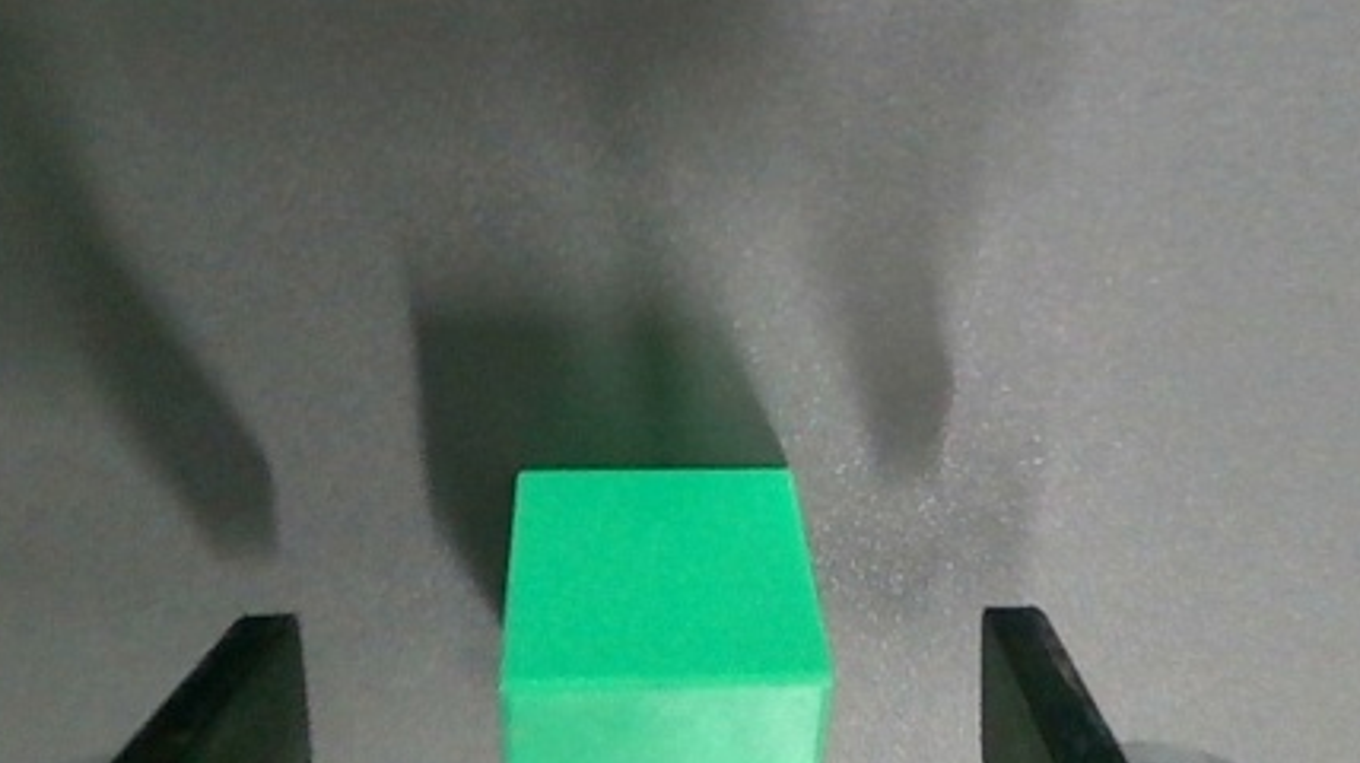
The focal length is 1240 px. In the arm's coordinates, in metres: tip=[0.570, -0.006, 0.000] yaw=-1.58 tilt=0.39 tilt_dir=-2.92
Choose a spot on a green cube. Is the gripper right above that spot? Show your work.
Green cube: at (662, 675)
Spot straight below the gripper: (647, 698)
Offset right in the picture ~ 0.002 m
Offset up in the picture ~ 0.032 m
Picture right, in the arm's axes = (cos(yaw), sin(yaw)) = (cos(-1.58), sin(-1.58)) = (-0.009, -1.000)
Picture up, in the arm's axes = (-sin(yaw), cos(yaw)) = (1.000, -0.009)
Move = offset right * picture right + offset up * picture up = 0.002 * (-0.009, -1.000) + 0.032 * (1.000, -0.009) = (0.032, -0.002) m
Goal = tip + move = (0.570, -0.006) + (0.032, -0.002) = (0.602, -0.008) m
Length of the move = sqrt(0.032**2 + (-0.002)**2) = 0.032 m
Lined up (within 0.02 m)? 0.032 >= 0.02, so no
